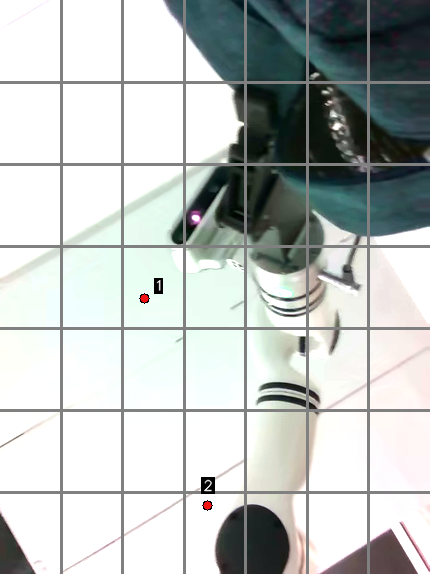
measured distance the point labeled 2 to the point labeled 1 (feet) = 2
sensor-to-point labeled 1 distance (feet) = 5
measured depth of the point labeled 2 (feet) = 5
